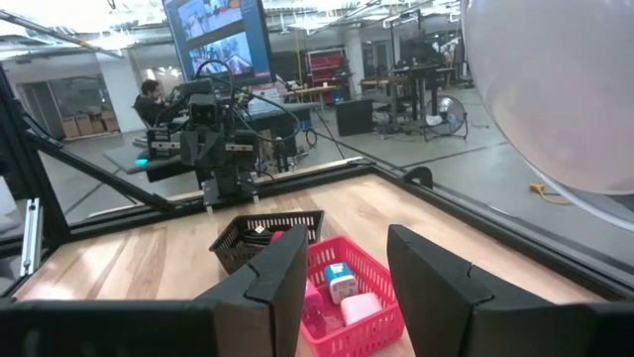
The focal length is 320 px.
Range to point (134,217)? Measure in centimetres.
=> 72.7 centimetres.
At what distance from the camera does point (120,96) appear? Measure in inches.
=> 166.3 inches.
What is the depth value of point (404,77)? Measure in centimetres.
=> 441.4 centimetres.
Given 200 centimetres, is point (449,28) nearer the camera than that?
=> No.
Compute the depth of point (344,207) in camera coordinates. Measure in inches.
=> 26.0 inches.
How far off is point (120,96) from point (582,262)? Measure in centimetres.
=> 498.7 centimetres.
